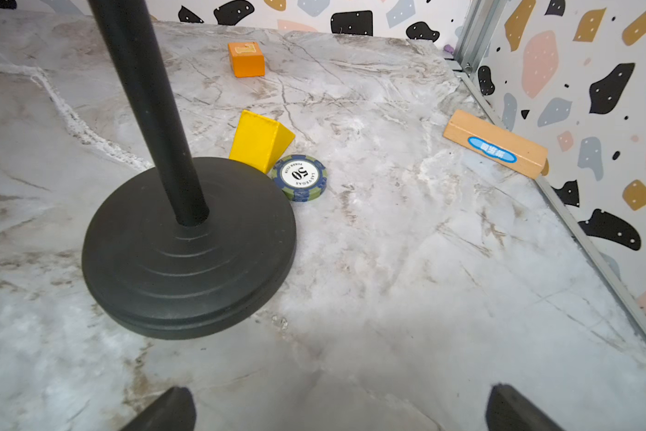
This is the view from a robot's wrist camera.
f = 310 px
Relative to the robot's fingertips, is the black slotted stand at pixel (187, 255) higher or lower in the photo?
higher
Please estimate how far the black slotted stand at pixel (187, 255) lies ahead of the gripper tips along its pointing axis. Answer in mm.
74 mm
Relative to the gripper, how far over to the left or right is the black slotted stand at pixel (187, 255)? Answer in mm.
left: 81 mm
